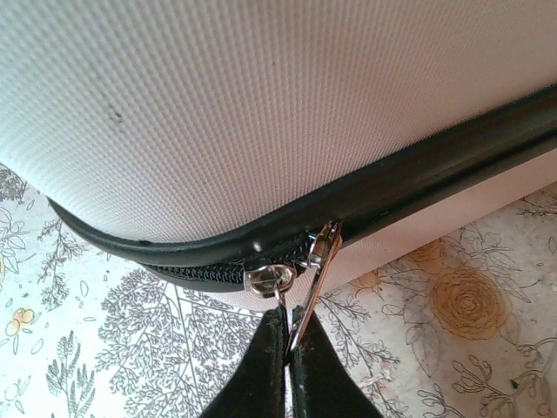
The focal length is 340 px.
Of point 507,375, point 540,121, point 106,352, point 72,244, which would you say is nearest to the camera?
point 540,121

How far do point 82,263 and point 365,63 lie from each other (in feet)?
0.718

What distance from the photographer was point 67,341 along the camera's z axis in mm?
194

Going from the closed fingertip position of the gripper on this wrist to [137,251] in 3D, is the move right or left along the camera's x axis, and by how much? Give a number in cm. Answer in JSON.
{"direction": "left", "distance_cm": 3.8}

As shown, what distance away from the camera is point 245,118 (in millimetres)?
63

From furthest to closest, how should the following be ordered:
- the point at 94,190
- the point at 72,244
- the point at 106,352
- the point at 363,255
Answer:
the point at 72,244 > the point at 106,352 > the point at 363,255 > the point at 94,190

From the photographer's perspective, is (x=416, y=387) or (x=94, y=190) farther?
(x=416, y=387)

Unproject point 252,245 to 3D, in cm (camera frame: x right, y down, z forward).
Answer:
(-0.7, 0.9, 8.8)

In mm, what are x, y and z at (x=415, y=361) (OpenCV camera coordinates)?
(68, 75, 169)

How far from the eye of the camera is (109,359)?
0.186 m

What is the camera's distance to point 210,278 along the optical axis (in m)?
0.094

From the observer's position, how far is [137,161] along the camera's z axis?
0.208 feet

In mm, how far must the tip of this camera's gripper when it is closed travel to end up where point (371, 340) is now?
99

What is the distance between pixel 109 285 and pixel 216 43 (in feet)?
0.644

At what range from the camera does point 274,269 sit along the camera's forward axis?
92mm

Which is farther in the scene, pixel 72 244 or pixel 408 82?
pixel 72 244

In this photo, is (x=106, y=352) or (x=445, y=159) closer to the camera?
(x=445, y=159)

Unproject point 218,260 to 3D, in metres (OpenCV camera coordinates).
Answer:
(-0.016, 0.013, 0.090)

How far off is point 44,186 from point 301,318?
6.3 centimetres

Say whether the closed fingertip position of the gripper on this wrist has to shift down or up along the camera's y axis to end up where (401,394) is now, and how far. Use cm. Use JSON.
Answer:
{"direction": "down", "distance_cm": 5.6}

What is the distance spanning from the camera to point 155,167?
65 millimetres

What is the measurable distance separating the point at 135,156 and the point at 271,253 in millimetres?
44

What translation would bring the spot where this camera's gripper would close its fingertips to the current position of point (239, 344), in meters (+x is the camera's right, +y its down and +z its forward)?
(-0.024, 0.039, 0.086)

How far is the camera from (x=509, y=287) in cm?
18.0

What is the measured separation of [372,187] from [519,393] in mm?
146

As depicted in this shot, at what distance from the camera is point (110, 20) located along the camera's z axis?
46mm

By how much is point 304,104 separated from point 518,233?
0.188 meters
